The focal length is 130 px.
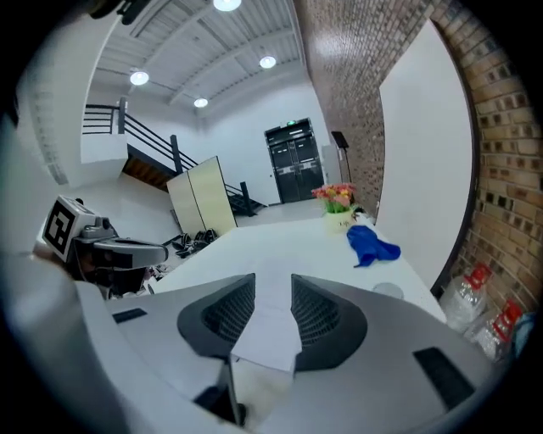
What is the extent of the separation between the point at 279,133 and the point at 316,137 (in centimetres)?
152.6

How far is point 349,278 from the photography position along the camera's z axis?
24.6cm

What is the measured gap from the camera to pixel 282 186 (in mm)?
5467

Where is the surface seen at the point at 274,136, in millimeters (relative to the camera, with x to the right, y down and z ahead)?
(110, -3275, 4857)

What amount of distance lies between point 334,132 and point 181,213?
402.1 centimetres

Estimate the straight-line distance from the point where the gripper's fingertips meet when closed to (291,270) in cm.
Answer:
25.7

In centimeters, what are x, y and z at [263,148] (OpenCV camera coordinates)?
(-35.7, -279.6, 509.0)

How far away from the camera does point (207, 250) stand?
603mm

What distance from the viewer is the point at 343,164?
325.1 centimetres

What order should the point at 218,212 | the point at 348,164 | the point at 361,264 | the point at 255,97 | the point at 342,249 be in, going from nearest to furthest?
1. the point at 361,264
2. the point at 342,249
3. the point at 348,164
4. the point at 218,212
5. the point at 255,97

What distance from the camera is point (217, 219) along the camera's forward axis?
2.692 meters

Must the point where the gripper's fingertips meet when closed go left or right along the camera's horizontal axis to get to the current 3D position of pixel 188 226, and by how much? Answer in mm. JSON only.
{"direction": "left", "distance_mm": 2168}

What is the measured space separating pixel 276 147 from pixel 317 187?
2.410 metres

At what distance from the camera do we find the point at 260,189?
5.681m

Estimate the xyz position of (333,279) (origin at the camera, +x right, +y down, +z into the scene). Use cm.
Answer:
(14.2, 15.2, 26.2)

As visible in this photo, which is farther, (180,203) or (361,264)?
(180,203)

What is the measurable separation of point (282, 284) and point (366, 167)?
237.7 centimetres

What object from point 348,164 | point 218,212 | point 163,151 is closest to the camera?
point 348,164

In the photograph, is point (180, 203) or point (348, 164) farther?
point (180, 203)

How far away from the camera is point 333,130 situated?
10.891ft

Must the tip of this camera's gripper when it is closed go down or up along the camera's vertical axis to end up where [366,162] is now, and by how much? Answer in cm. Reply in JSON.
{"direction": "up", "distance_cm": 91.5}

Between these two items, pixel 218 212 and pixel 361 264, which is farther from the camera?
pixel 218 212

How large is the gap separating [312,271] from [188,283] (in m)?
0.403

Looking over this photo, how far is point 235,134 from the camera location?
5.140 meters

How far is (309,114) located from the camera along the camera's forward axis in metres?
4.163

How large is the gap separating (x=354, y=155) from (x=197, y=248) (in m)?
3.867

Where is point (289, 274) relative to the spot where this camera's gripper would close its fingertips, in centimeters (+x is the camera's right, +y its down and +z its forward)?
(5.5, 10.8, 21.7)
